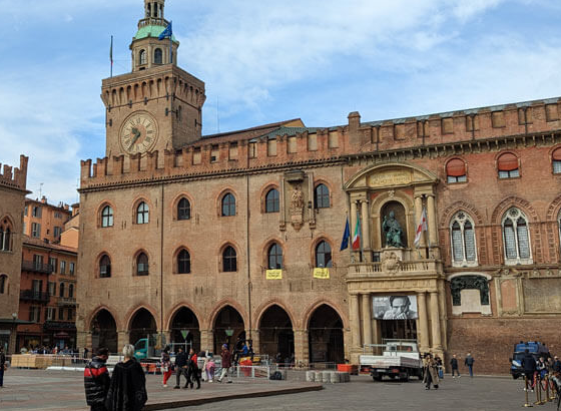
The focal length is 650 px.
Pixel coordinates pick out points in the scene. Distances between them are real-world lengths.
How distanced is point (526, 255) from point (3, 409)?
26642 millimetres

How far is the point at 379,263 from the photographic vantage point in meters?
34.7

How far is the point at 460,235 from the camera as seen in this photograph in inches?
1348

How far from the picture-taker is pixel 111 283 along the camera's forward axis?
41.9m

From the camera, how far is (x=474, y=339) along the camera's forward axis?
107ft

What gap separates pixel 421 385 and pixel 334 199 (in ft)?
46.0

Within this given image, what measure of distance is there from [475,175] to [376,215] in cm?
566

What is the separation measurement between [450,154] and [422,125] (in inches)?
91.7

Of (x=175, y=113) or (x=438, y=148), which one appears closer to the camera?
(x=438, y=148)

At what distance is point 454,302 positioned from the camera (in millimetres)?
33594

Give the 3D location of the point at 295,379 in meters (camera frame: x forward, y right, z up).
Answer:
(27.41, 0.61, -7.30)

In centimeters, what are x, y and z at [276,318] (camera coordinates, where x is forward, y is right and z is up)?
(3941, -21, -681)

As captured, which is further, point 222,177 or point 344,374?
point 222,177

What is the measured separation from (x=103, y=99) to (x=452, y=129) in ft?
85.8

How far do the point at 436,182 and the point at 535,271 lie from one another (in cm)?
673

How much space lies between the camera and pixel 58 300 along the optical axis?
187 ft

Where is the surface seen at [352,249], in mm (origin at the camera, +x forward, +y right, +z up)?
(35627, 3920, -2381)

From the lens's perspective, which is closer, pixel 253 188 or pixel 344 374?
pixel 344 374

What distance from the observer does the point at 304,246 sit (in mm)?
37166

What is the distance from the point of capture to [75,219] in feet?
221

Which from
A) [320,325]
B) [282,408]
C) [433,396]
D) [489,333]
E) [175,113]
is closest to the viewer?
[282,408]

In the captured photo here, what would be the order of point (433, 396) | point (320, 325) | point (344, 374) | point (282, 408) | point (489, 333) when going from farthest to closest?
point (320, 325), point (489, 333), point (344, 374), point (433, 396), point (282, 408)

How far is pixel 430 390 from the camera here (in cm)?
2244
